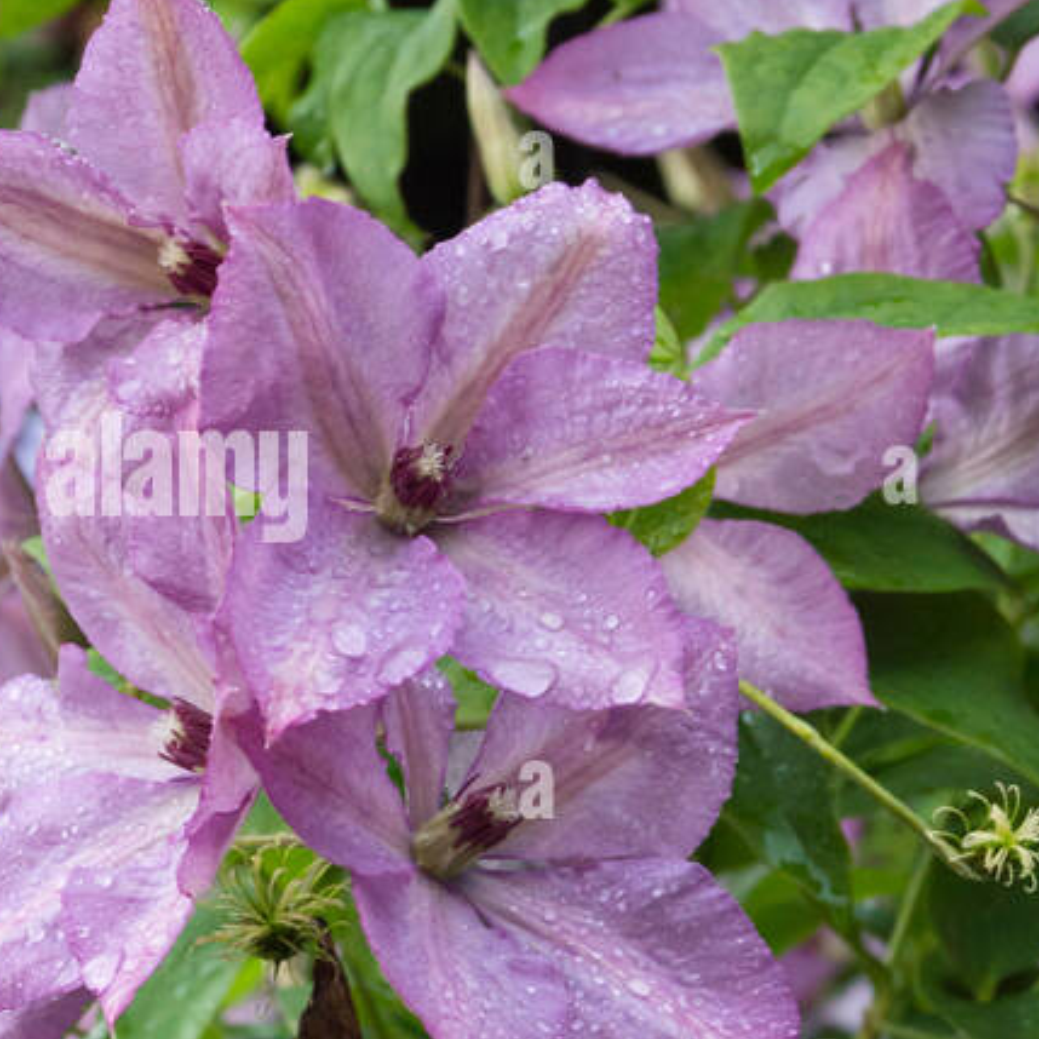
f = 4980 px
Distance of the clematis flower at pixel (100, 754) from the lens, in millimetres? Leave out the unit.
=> 922
